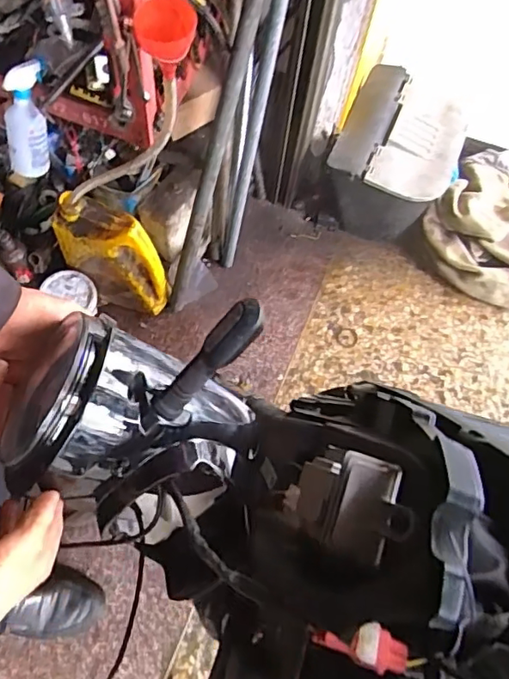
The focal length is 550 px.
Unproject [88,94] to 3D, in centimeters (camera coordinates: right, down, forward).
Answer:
(-29.5, -43.8, 92.9)

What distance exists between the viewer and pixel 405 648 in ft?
0.981

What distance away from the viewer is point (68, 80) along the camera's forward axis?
36.42 inches

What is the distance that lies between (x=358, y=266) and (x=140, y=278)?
1.829ft

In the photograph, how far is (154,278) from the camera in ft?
3.634

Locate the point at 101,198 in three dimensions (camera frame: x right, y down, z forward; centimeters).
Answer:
(-32.5, -30.3, 113.1)

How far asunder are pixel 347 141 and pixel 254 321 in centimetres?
104.5

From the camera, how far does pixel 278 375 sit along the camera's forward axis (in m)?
1.241

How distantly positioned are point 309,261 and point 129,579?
80.2 centimetres

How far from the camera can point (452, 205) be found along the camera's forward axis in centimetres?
130.2

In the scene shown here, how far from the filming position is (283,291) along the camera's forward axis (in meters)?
1.336

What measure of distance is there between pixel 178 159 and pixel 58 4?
0.403 metres

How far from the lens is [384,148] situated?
1.249 m

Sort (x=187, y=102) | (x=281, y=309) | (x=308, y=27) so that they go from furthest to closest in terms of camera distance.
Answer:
(x=281, y=309)
(x=187, y=102)
(x=308, y=27)

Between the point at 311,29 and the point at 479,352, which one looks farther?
the point at 479,352

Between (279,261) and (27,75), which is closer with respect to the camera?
(27,75)

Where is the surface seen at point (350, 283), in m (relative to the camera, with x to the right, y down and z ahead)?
(0.229, -0.140, 1.352)

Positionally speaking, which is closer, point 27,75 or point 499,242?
point 27,75

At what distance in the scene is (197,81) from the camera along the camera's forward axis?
44.12 inches

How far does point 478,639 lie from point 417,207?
114.2 cm

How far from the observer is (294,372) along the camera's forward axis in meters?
1.251

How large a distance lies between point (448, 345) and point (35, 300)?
1078mm

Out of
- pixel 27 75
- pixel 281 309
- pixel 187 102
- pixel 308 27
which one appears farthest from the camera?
pixel 281 309
